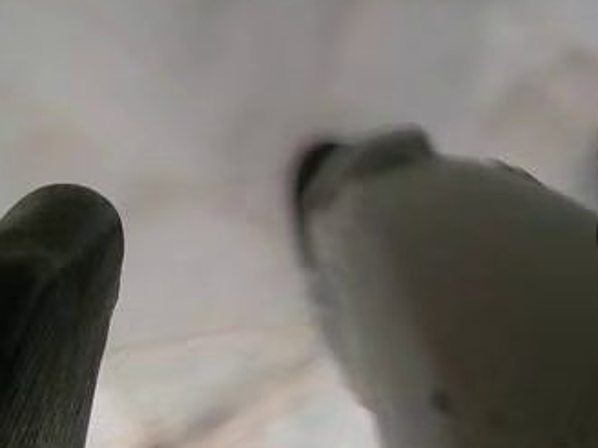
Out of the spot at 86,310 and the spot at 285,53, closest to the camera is the spot at 86,310.
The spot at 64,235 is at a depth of 8.4 cm.
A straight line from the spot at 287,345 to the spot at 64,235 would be 50.6 cm long.
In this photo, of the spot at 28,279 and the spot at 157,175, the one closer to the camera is the spot at 28,279.
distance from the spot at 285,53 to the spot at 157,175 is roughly 13.1 cm
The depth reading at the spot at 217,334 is 58.0 cm.
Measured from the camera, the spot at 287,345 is 58.2 cm away.
